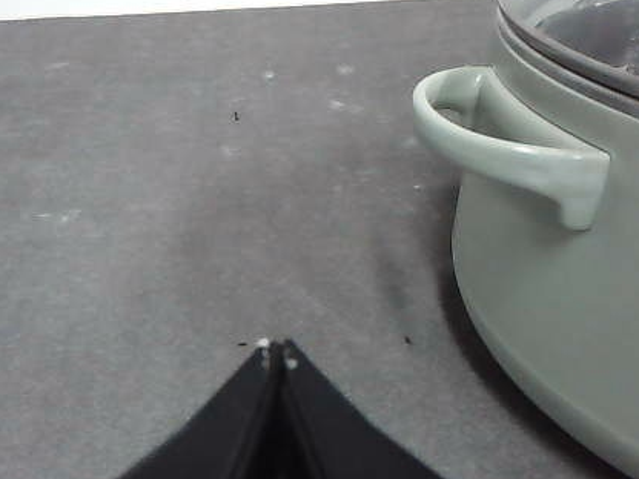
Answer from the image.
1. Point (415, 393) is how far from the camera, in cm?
28.6cm.
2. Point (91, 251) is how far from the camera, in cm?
36.9cm.
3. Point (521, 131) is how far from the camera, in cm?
22.0cm.
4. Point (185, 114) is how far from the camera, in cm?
51.4cm.
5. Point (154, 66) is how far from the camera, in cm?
59.5cm.
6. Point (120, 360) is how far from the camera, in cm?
30.1cm.
